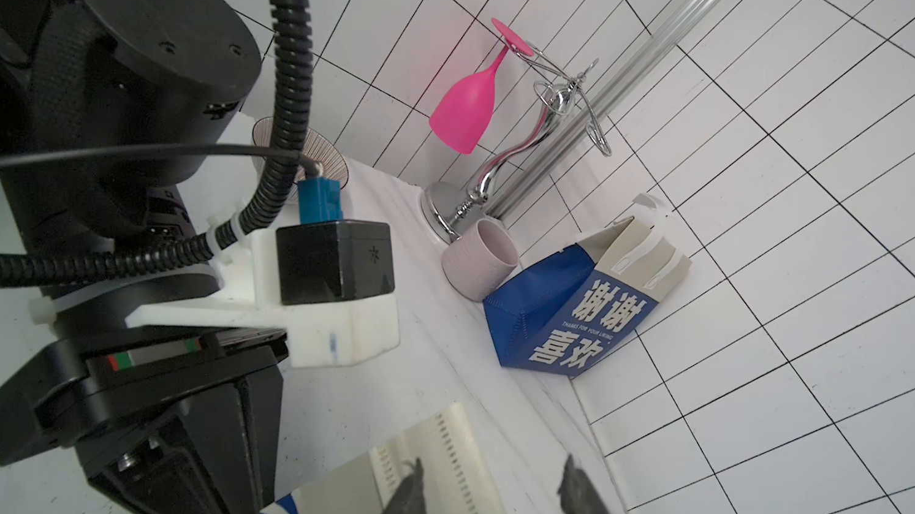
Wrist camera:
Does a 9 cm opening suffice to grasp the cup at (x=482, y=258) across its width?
No.
